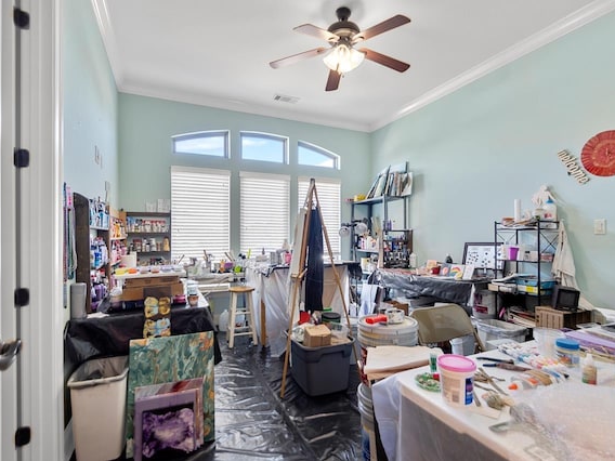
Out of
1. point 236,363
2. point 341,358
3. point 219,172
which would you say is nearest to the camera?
point 341,358

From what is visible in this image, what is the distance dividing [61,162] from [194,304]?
1.15 meters

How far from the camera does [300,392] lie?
2.57m

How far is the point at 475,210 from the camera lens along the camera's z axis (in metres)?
3.70

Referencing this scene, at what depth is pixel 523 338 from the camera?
279cm

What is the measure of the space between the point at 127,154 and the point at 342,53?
10.3 ft

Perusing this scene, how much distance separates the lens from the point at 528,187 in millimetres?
3116

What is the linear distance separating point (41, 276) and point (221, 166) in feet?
11.3

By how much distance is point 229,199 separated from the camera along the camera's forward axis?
4.79 metres

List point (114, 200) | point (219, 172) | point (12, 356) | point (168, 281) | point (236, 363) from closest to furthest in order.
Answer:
point (12, 356) < point (168, 281) < point (236, 363) < point (114, 200) < point (219, 172)

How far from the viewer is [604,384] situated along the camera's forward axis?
40.7 inches

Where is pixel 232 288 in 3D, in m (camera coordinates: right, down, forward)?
(-0.89, 0.69, 3.71)

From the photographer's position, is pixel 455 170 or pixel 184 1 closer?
pixel 184 1

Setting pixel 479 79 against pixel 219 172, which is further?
pixel 219 172

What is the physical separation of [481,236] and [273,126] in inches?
135

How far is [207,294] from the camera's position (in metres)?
4.20

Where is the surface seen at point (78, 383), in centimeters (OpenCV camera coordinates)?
(-123, 83, 171)

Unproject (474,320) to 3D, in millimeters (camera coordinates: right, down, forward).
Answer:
(1706, 921, 3124)

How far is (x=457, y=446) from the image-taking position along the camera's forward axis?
85 centimetres

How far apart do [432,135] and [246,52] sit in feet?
8.75

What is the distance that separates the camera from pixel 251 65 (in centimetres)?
365

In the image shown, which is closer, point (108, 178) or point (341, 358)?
point (341, 358)

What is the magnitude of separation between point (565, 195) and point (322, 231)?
2268 mm
